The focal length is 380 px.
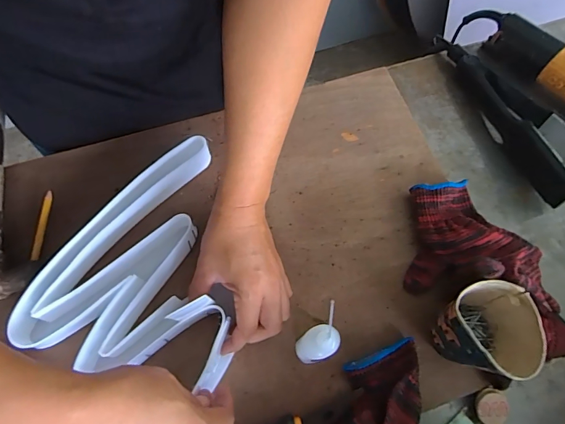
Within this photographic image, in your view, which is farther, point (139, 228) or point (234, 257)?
point (139, 228)

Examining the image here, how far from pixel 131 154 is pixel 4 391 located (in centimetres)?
33.3

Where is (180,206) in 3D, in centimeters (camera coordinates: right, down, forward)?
(-12.4, -0.7, 46.3)

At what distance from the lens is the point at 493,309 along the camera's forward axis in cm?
38.3

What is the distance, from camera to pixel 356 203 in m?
0.47

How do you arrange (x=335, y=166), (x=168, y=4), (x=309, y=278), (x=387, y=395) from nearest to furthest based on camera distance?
(x=168, y=4) < (x=387, y=395) < (x=309, y=278) < (x=335, y=166)

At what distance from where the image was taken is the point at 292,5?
292 millimetres

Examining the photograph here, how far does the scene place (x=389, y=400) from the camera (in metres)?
0.36

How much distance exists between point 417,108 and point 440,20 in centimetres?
88.8

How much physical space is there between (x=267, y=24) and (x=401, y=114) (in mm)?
277

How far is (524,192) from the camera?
502 mm

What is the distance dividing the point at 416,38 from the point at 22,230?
1.25 metres

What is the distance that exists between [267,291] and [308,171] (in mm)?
178

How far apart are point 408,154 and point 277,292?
25.5cm

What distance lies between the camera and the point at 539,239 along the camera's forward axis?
1.576 ft

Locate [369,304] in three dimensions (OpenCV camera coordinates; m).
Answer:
(0.097, 0.102, 0.423)

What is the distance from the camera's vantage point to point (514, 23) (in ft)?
1.79

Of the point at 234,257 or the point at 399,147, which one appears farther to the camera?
the point at 399,147

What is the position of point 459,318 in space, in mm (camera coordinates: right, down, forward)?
(155, 94, 334)

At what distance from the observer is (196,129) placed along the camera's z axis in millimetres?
508

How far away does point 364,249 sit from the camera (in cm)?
45.2

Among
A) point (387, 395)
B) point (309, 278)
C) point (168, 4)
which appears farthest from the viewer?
point (309, 278)

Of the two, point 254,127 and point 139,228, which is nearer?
point 254,127
